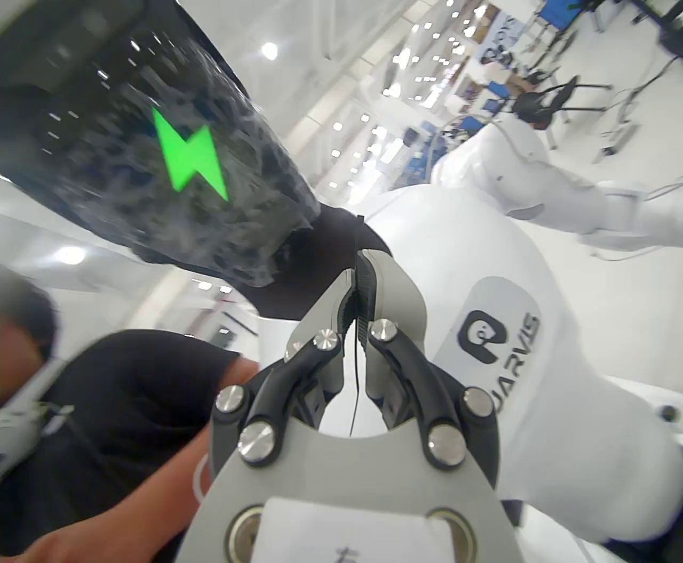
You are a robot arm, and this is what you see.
Estimate the camera's range to the point at (262, 196).
Around 185 mm.
Need depth of the point at (592, 17) from the camera.
Roughly 3096 mm from the viewpoint.
Give me the depth of the point at (326, 243).
That's 232 mm.
Does the point at (427, 302) sit beyond the 97 mm mark from the camera?
yes
